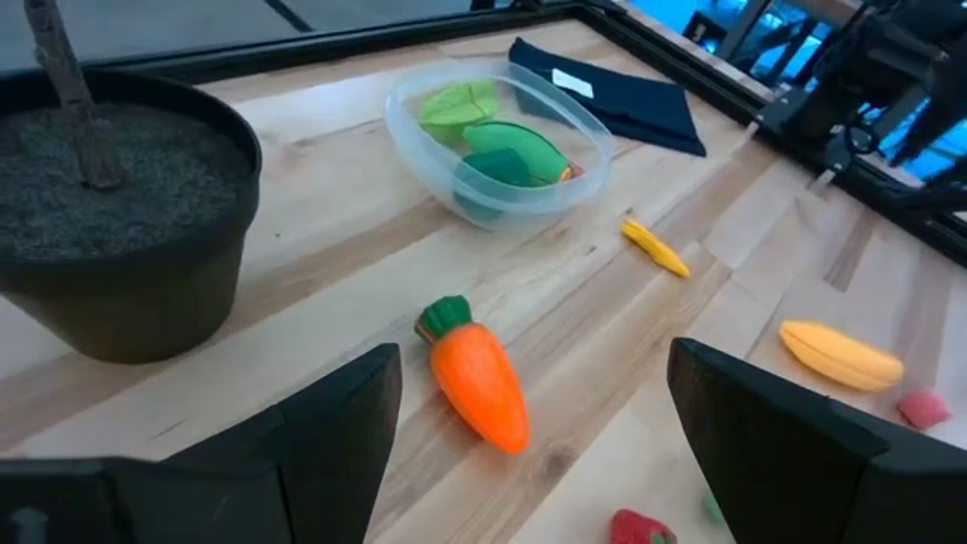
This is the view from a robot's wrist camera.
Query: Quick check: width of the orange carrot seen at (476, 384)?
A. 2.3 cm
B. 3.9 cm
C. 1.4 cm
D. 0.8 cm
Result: B.
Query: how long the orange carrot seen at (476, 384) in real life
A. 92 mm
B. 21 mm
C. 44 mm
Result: A.
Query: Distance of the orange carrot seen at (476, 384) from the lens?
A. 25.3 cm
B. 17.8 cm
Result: A.
